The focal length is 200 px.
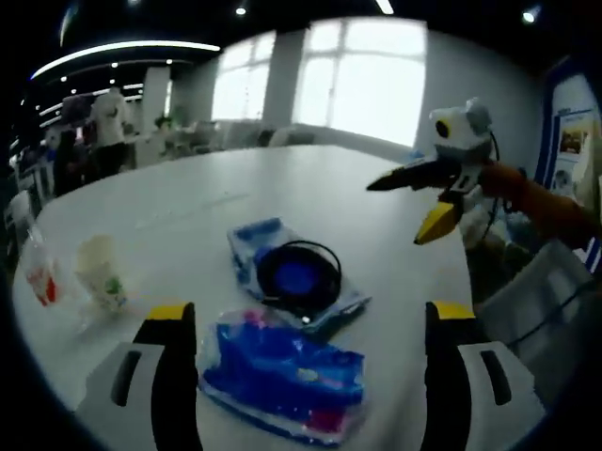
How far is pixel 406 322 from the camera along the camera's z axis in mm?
209

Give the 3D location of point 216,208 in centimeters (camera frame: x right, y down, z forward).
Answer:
(-20.4, -2.8, 41.2)

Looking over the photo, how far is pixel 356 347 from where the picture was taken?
0.178m

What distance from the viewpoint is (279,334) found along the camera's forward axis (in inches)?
6.61

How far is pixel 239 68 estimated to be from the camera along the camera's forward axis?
2.848m

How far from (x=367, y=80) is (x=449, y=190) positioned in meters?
2.427

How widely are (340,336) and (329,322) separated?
0.022 meters

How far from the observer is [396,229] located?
0.441 meters

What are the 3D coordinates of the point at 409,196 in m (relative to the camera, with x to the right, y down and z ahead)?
(0.400, -0.094, 0.717)

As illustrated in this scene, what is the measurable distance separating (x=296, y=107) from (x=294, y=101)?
0.357 ft

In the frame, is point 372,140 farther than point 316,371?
Yes

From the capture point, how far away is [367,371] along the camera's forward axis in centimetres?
15.1

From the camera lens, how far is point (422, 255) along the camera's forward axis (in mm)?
355

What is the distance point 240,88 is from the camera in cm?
299.7

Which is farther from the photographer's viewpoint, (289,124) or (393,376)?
(289,124)

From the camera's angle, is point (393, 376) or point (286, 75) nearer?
point (393, 376)

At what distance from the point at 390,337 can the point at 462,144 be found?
0.774ft

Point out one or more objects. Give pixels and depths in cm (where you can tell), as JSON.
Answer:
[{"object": "white table", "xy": [188, 202], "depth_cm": 41.7}, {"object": "black ring", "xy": [295, 273]}, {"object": "paper cup", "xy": [99, 282]}, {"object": "small bottle", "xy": [37, 272]}, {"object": "clear blue packet", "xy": [255, 239]}, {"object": "crinkly blue packet", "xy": [281, 375], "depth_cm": 11.6}]
